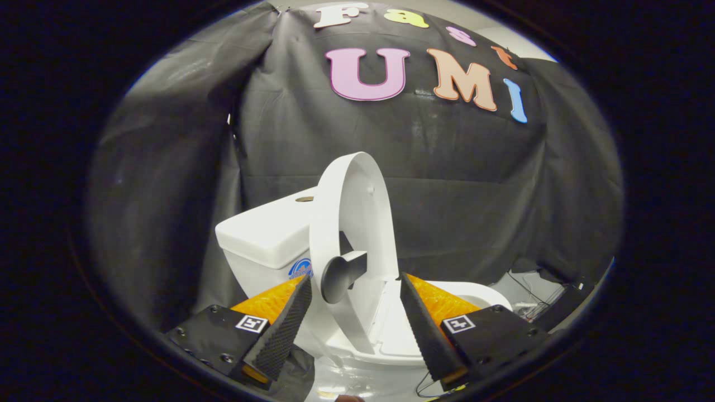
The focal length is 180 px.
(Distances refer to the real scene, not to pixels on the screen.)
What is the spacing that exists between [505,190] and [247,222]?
995 mm

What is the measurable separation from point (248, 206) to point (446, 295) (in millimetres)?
680

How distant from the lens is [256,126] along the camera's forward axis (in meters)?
0.525

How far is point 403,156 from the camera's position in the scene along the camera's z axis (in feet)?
2.052

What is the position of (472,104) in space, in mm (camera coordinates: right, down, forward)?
(448, -486, 524)

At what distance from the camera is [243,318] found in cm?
6.1

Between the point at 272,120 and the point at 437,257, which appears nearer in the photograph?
the point at 272,120

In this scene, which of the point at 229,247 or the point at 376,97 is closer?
the point at 229,247

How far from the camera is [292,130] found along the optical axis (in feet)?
1.852

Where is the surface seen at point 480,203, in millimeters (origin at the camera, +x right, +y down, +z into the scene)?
(535, -25, 704)

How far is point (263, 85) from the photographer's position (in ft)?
1.573

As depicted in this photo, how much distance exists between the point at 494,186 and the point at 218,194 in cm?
109.1

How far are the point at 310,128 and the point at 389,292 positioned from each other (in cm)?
65.5

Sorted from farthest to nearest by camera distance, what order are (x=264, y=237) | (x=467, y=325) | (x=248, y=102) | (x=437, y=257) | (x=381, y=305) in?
(x=437, y=257) > (x=248, y=102) > (x=381, y=305) > (x=264, y=237) > (x=467, y=325)

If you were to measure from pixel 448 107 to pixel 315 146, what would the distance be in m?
0.532

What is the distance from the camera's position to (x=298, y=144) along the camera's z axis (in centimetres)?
58.1

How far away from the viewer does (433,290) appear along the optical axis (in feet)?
0.362

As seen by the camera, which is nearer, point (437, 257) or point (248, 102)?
point (248, 102)

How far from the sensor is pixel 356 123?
579 mm

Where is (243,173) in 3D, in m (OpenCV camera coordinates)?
(-0.419, -0.142, 0.538)

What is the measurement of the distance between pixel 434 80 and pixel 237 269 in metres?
0.846

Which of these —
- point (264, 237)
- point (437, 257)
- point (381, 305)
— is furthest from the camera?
point (437, 257)

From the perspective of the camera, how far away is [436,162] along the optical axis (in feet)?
2.088
